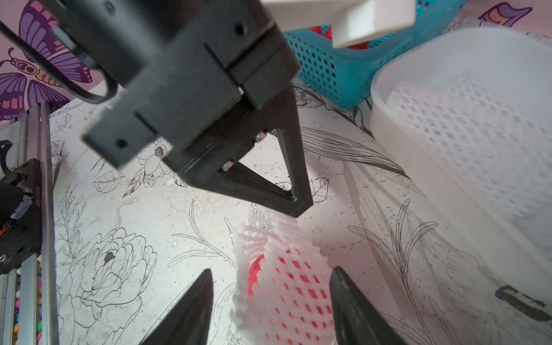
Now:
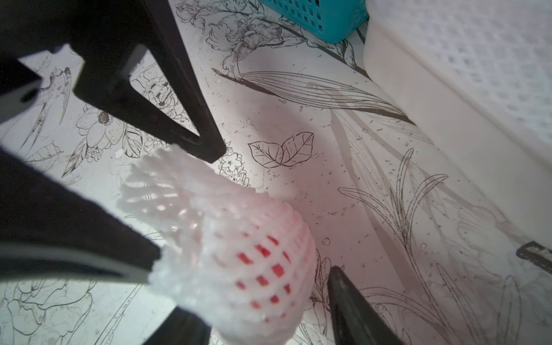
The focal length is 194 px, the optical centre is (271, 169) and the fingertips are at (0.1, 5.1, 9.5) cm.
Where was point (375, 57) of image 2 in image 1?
[379, 128]
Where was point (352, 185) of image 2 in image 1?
[360, 224]
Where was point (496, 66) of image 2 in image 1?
[463, 148]
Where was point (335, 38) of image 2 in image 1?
[348, 105]
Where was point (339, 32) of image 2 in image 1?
[351, 101]
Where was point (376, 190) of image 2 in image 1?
[379, 230]
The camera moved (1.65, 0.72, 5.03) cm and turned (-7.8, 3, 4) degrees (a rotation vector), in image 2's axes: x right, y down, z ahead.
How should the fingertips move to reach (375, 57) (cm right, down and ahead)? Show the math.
Same point in image 1: (379, 128)
Lens distortion: small, but non-square pixels can throw off triangulation
Depth ≈ 16.9 cm
Right of the camera ≈ 9.1 cm
Down from the camera ≈ -9.0 cm
Offset = (right, down, depth) − fingertips = (9.1, -9.0, 16.9) − (0.1, 5.1, 9.5) = (9.0, -14.1, 7.4) cm
If I closed now, would that point be between the fingertips? no
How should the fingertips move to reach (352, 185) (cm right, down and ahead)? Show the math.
Same point in image 1: (360, 224)
Lens distortion: small
Without the rotation = (360, 224) rotated by (7.8, -3, -4) degrees = (348, 190)
Disparity in y = 190 − 185 = 5 px, too small to triangulate
Depth ≈ 16.8 cm
Right of the camera = (x − centre x) × depth / focal length = (352 − 271) × 16.8 / 194 = 7.0 cm
Down from the camera = (y − centre y) × depth / focal length = (185 − 169) × 16.8 / 194 = 1.4 cm
Offset = (right, down, depth) − fingertips = (7.0, 1.4, 16.8) − (0.1, 5.1, 9.5) = (6.9, -3.7, 7.3) cm
If I closed now, would that point be between the fingertips? no
